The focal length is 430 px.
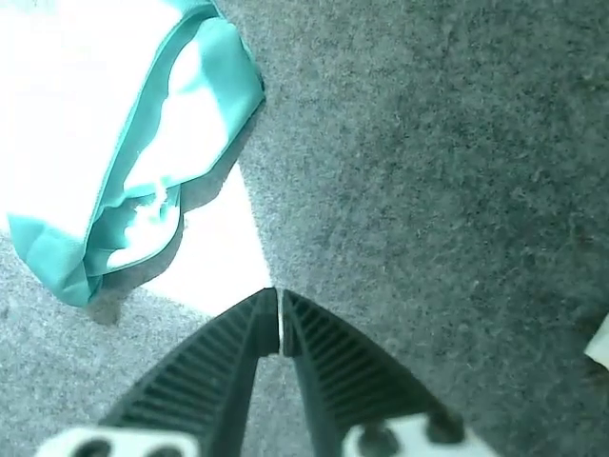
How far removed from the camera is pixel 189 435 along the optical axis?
0.251ft

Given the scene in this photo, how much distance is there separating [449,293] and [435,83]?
0.123m

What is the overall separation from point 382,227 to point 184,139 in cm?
12.3

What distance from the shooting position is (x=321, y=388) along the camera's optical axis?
9.0 centimetres

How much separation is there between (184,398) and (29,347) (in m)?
0.243

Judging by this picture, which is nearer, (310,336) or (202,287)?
(310,336)

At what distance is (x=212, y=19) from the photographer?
0.757ft

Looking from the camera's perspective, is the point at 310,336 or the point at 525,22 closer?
the point at 310,336

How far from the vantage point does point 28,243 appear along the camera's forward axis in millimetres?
223

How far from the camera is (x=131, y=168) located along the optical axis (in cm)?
22.6

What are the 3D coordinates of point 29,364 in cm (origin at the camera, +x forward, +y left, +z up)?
(27.4, 17.4, -8.6)

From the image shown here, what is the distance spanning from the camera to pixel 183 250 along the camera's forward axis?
26.4 centimetres

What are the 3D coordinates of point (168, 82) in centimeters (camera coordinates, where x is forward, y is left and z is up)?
(22.5, 7.0, 7.7)

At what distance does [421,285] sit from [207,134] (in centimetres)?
15.2

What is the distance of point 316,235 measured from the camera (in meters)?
0.258

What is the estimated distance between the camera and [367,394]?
0.286ft

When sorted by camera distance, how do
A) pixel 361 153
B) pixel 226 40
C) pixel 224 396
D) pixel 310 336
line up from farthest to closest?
pixel 361 153
pixel 226 40
pixel 310 336
pixel 224 396

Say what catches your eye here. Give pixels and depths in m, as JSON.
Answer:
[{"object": "teal shirt", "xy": [124, 124], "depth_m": 0.212}]
